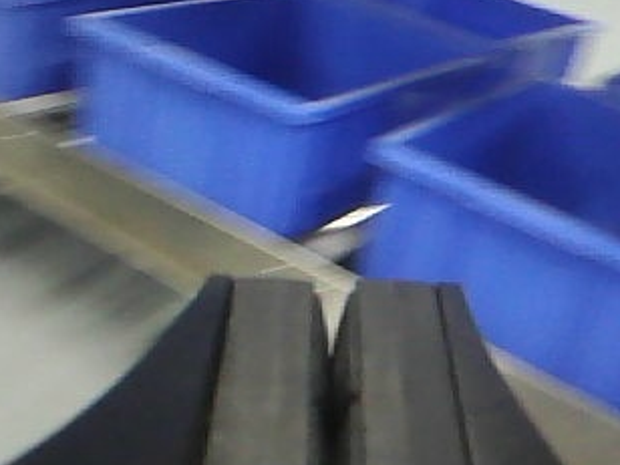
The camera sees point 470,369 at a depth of 0.104 metres.
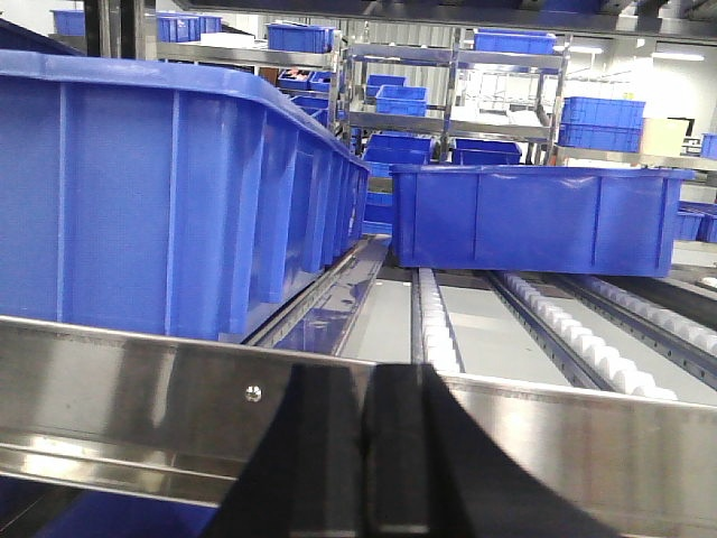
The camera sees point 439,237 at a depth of 0.886 metres.
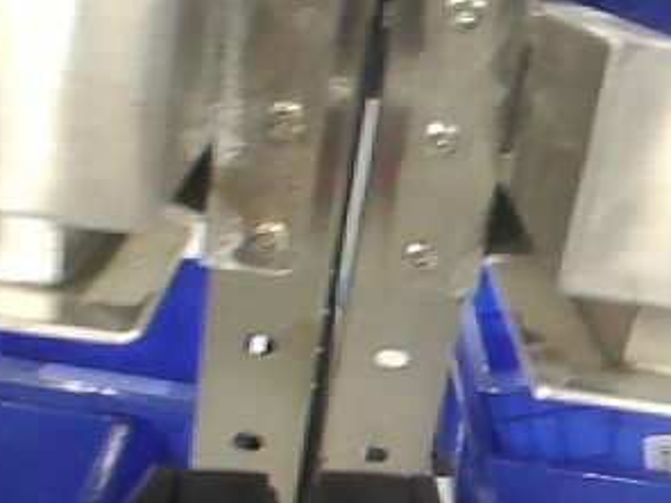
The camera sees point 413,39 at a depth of 0.411 metres.
